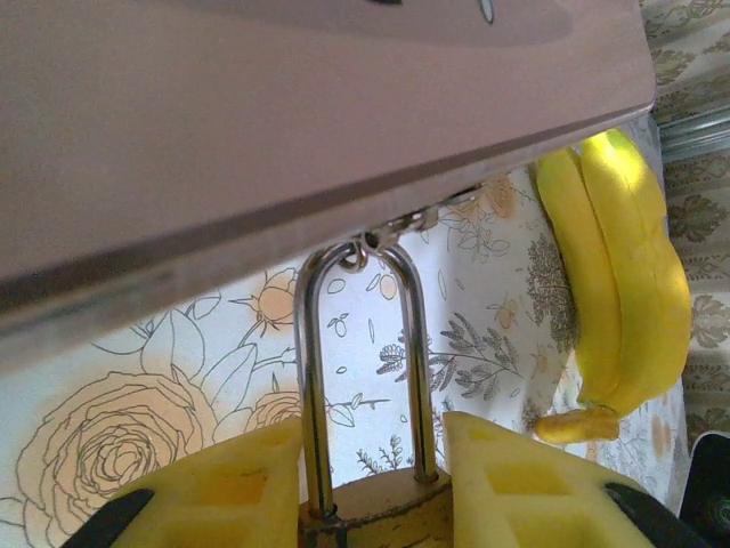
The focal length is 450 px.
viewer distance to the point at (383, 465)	0.154 metres
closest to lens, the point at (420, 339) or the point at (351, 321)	The point at (420, 339)
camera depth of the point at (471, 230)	0.215 metres
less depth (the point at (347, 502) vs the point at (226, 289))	The point at (347, 502)
